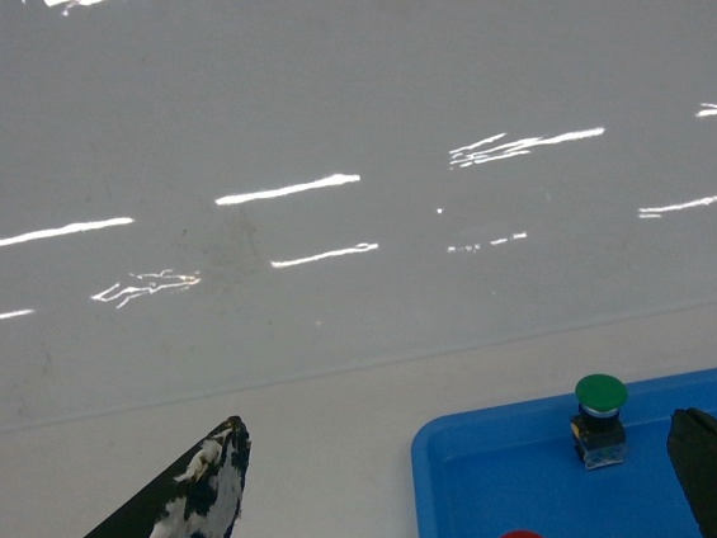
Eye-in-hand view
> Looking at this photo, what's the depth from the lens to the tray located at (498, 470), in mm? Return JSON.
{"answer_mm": 435}
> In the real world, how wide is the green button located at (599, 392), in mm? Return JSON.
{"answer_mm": 37}
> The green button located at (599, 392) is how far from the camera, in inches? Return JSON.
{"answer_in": 15.3}
